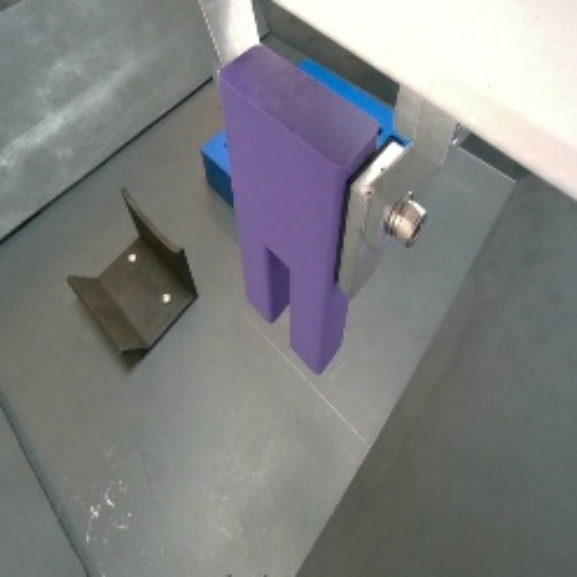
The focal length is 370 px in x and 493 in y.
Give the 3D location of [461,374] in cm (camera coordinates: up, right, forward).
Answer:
(-6.3, 16.9, 35.8)

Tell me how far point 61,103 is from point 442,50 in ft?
2.109

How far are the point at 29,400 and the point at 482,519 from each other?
465mm

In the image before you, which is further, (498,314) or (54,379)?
(54,379)

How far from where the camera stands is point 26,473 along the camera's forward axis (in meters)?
0.366

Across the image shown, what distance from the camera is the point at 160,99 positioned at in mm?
625

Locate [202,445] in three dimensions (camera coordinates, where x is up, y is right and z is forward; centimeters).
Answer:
(-12.6, -9.2, 38.8)

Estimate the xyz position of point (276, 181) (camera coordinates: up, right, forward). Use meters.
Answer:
(0.028, -0.004, 0.126)

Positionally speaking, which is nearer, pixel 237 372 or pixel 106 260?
pixel 237 372

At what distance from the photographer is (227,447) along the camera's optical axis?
0.386 metres

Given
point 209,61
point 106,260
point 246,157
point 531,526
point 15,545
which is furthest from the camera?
point 209,61

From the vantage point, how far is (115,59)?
23.27 inches

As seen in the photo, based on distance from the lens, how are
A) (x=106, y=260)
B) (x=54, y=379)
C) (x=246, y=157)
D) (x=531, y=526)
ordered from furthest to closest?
(x=106, y=260) > (x=54, y=379) > (x=531, y=526) > (x=246, y=157)

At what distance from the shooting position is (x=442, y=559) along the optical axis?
0.253 m

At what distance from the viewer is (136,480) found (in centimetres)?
37.4

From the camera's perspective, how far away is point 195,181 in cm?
56.2

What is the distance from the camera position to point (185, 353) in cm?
43.4

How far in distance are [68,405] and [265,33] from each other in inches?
24.36

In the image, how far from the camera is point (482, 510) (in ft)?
0.846

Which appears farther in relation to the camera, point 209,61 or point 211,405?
point 209,61

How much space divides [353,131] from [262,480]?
0.324m

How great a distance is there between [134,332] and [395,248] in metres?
0.345

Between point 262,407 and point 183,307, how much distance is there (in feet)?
0.463
